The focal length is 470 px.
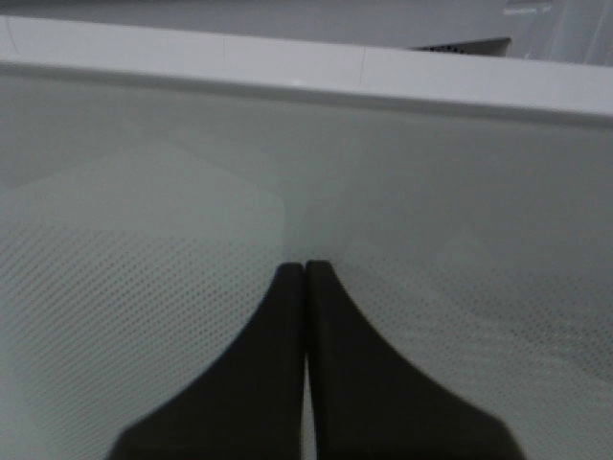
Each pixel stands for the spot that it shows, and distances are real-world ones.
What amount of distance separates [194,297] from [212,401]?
0.074 m

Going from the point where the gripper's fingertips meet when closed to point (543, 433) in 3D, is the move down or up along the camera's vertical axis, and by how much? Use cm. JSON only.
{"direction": "down", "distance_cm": 3.8}

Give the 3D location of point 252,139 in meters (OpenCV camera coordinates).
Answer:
(-0.013, -0.017, 0.114)

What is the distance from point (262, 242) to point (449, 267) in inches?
1.97

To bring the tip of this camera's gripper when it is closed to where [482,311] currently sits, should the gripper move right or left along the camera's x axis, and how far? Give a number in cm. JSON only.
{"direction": "right", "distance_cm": 4.9}

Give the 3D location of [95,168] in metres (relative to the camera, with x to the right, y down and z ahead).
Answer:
(-0.053, -0.010, 0.120)

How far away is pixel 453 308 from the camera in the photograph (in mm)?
131

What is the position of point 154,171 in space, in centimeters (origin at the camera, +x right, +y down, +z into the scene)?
(-3.8, -1.0, 11.9)

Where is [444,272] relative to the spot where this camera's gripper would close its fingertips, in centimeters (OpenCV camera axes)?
(3.7, -1.5, 0.6)

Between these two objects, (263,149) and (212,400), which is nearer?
(212,400)

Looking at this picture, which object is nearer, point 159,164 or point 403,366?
point 403,366

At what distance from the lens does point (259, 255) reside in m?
0.128

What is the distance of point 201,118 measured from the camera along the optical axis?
4.44 inches

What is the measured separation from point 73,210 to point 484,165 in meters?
0.105

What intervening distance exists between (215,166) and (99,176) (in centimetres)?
3.0

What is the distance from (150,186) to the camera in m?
0.121

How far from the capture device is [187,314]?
0.137m

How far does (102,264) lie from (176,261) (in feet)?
0.069

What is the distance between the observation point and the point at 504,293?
0.419 ft

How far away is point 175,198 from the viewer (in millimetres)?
122

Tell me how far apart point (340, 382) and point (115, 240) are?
0.084 m

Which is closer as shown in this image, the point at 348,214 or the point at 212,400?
the point at 212,400

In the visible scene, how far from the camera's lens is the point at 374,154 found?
11.4cm

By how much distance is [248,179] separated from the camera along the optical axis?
0.119 metres

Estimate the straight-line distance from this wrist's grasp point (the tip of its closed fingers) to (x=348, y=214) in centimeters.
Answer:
3.2
